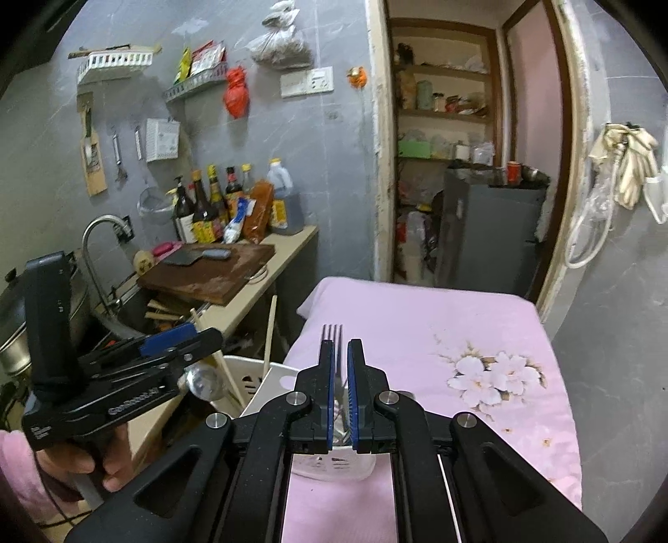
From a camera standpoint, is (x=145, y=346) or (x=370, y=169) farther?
(x=370, y=169)

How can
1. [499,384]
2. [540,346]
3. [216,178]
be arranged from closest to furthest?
[499,384] → [540,346] → [216,178]

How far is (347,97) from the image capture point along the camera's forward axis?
62.5 centimetres

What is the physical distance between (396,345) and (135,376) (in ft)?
1.24

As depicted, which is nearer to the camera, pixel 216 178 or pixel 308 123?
pixel 308 123

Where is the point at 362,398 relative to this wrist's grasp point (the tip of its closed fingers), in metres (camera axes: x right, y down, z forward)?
(0.008, 0.002, -0.050)

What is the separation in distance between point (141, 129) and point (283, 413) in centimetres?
100.4

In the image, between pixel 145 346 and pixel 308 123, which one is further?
pixel 308 123

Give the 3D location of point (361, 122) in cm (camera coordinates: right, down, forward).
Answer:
(7.7, -48.0, 66.4)

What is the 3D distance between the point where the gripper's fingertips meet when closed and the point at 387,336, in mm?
321

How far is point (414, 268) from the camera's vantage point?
1.84 metres

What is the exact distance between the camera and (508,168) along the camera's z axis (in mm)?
990

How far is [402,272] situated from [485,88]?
1.69 m

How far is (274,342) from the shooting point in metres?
1.09

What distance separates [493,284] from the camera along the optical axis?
1190 mm

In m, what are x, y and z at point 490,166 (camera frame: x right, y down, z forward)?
(1.129, -0.842, 1.492)

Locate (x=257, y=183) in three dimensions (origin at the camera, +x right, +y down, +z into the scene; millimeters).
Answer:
(-264, -333, 792)

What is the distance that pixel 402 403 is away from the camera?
0.07 metres

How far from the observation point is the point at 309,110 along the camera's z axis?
66.8 cm

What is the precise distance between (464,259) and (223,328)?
112.4 centimetres

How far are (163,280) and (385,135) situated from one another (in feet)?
2.50

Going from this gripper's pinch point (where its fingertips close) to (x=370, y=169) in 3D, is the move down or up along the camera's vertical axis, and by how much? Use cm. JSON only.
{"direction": "up", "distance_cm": 38.6}

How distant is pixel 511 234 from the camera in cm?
102.5

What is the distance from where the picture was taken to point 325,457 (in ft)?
0.60

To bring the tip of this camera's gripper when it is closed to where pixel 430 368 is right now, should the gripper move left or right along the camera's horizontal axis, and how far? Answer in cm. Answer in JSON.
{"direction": "right", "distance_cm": 14.8}

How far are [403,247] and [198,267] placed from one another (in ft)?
4.69

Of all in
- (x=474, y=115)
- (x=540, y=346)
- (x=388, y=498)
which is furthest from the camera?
(x=474, y=115)
